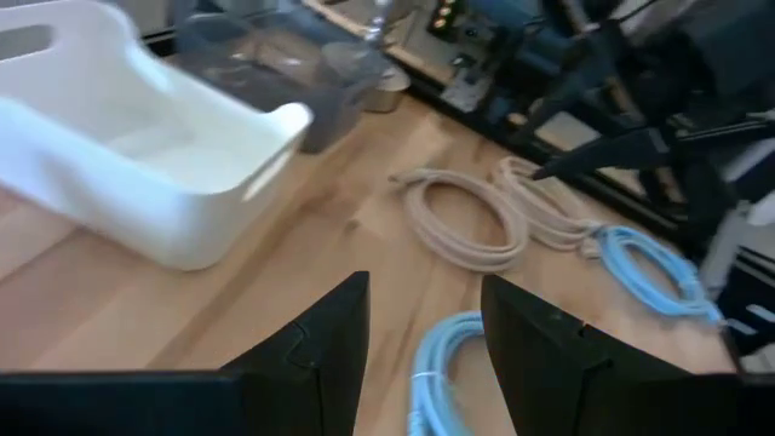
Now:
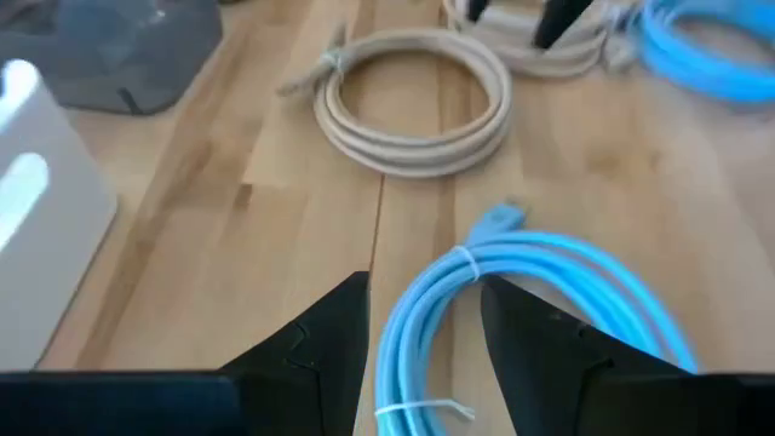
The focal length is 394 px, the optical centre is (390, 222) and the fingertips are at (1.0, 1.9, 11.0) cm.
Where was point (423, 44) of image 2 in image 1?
[477, 189]
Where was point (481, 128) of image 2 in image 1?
[502, 253]
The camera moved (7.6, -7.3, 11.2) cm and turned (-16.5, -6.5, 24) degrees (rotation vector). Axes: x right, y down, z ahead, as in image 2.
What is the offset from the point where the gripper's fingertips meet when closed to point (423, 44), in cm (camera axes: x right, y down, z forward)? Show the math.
Match in image 1: (477, 189)
Lens distortion: small
Corrected for the turn = (477, 189) rotated by (16.5, 6.5, -24) degrees = (485, 21)
Shift in x = 485 - 423 = 62 px
Pixels from centre = 485 - 390 = 95 px
Depth = (focal length * move right - pixels from centre * move ahead) / shift = (394 * 7.6 - 95 * 11.2) / 62 = (2994.4 - 1064) / 62 = 1930.4 / 62 = 31.1 cm
Right of the camera = (x - centre x) * depth / focal length = (423 - 390) * 31.1 / 394 = 2.6 cm
Down from the camera = (y - centre y) * depth / focal length = (44 - 222) * 31.1 / 394 = -14.1 cm
Offset = (right, down, depth) - fingertips = (2.6, -14.1, 31.1) - (1.0, 1.9, 11.0) = (1.6, -16.0, 20.1) cm
Between the fingers? no
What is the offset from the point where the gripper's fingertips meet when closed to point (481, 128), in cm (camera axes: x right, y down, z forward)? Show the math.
Match in image 1: (502, 253)
Lens distortion: small
Corrected for the turn = (502, 253) rotated by (16.5, 6.5, -24) degrees = (535, 78)
Shift in x = 535 - 481 = 54 px
Pixels from centre = 535 - 390 = 145 px
Depth = (focal length * move right - pixels from centre * move ahead) / shift = (394 * 7.6 - 145 * 11.2) / 54 = (2994.4 - 1624) / 54 = 1370.4 / 54 = 25.4 cm
Right of the camera = (x - centre x) * depth / focal length = (481 - 390) * 25.4 / 394 = 5.9 cm
Down from the camera = (y - centre y) * depth / focal length = (128 - 222) * 25.4 / 394 = -6.1 cm
Offset = (right, down, depth) - fingertips = (5.9, -6.1, 25.4) - (1.0, 1.9, 11.0) = (4.9, -8.0, 14.4) cm
Between the fingers? no
